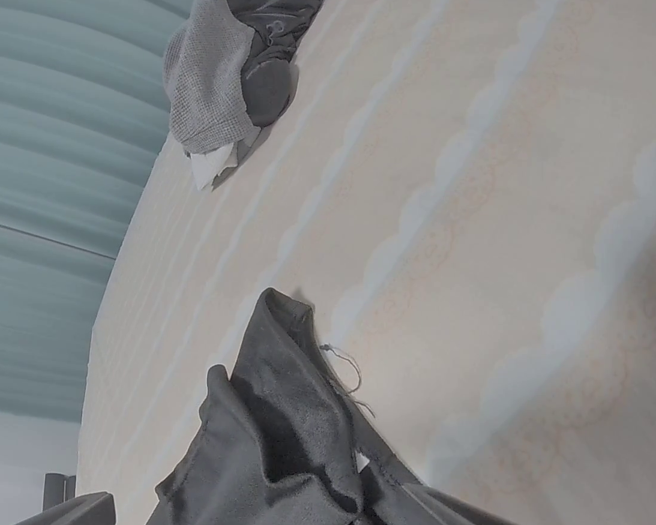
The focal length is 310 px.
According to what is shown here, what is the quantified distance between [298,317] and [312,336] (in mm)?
12

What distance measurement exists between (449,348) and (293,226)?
13.1 centimetres

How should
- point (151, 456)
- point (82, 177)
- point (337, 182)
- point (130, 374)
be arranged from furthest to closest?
point (82, 177) > point (130, 374) > point (151, 456) > point (337, 182)

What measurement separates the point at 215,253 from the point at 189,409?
0.148 metres

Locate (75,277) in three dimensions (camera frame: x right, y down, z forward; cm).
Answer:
(-133.7, 1.3, 133.3)

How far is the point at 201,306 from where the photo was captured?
0.900 ft

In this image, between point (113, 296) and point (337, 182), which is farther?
point (113, 296)

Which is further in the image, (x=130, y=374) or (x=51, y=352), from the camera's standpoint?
(x=51, y=352)

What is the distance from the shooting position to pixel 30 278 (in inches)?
46.92

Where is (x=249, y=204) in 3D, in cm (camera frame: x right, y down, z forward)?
(-6.6, -5.2, 27.0)

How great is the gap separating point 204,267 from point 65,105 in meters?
1.395

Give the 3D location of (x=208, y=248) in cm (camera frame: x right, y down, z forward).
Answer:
(-12.1, -1.8, 30.9)

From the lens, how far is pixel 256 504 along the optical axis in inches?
4.73

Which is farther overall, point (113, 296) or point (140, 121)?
point (140, 121)

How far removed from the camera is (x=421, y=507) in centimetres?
6.9

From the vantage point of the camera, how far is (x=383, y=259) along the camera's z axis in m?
0.147

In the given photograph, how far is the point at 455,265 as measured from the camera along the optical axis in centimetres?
12.1

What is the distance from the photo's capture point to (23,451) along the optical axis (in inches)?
49.34

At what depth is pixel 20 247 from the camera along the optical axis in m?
1.109

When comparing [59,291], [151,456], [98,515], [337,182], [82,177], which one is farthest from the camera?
[59,291]

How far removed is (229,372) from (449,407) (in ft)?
0.493

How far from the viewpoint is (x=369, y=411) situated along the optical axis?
121 mm

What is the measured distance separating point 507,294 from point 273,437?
4.68 inches
